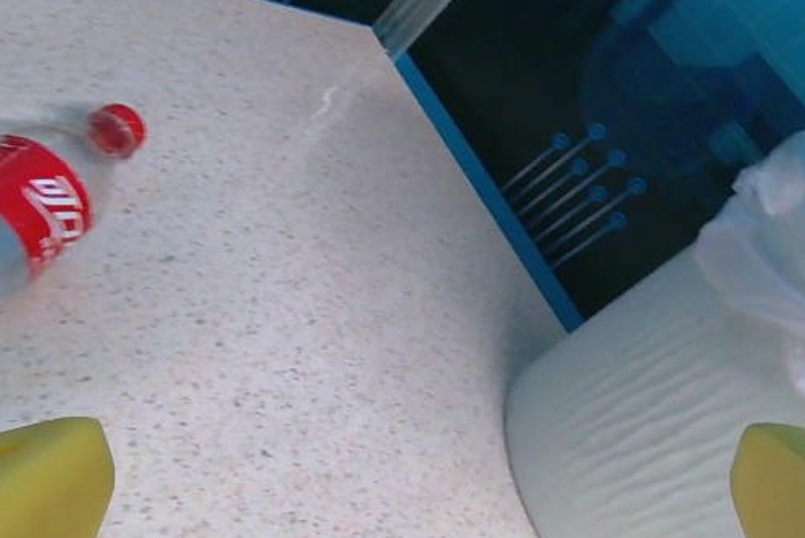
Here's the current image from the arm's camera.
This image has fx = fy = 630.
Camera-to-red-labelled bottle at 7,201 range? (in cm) 26.5 centimeters
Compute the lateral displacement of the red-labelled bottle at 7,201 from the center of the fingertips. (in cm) left 17.7 centimeters
